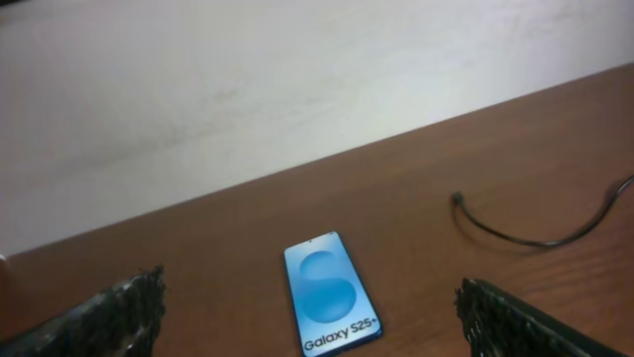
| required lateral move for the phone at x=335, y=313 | Right. |
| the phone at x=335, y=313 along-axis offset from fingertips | 15 centimetres. |
